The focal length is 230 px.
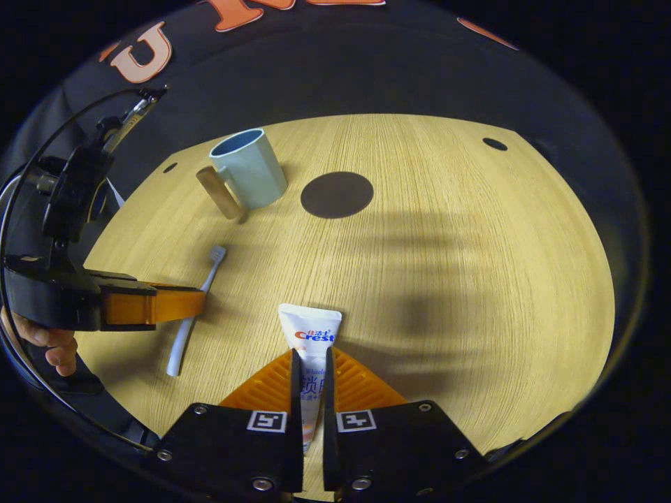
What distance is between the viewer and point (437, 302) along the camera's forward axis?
0.576ft

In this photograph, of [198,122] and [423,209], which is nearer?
[423,209]

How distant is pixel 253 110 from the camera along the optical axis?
17.41 inches

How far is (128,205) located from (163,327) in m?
0.536

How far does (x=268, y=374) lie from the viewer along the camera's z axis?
10.3 centimetres

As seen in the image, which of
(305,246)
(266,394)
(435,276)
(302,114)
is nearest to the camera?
(266,394)

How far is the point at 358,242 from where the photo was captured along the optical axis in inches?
8.82

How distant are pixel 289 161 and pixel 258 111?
0.291m

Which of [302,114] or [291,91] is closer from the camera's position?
[291,91]

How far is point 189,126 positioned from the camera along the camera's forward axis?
0.479m

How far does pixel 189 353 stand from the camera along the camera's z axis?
0.172 meters

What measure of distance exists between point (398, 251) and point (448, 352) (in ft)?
0.383

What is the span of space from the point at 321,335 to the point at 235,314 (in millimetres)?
100

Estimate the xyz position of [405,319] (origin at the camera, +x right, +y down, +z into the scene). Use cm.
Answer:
(5.9, 6.4, 17.2)

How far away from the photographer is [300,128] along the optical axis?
1.419 ft

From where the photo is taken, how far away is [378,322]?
17.4 cm

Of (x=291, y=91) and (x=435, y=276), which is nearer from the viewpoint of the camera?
(x=435, y=276)

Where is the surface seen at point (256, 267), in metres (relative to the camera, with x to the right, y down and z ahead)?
(-0.083, 0.019, 0.225)

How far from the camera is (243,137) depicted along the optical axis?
0.822ft

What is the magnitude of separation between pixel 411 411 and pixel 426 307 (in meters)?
0.123

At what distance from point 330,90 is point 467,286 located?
50.9 centimetres

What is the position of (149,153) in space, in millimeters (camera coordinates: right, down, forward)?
(-668, -429, 522)

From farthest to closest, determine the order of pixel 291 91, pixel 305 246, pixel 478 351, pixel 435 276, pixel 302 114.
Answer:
pixel 302 114
pixel 291 91
pixel 305 246
pixel 435 276
pixel 478 351
